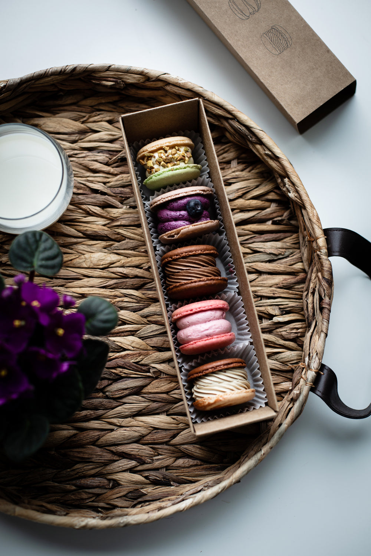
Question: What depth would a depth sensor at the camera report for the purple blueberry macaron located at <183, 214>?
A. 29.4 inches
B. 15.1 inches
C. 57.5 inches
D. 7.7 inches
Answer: B.

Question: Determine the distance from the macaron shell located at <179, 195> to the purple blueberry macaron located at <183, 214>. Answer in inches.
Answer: 0.6 inches

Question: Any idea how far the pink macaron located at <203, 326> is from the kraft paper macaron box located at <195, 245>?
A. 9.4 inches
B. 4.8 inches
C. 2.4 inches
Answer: C.

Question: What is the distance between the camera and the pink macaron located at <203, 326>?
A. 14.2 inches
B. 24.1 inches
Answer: A.

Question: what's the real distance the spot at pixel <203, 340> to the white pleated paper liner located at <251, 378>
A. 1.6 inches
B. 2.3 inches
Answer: B.

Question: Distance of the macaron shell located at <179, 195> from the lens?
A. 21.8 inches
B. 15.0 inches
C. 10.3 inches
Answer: B.

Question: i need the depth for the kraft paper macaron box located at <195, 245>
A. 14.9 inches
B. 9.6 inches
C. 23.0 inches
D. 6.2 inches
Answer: A.

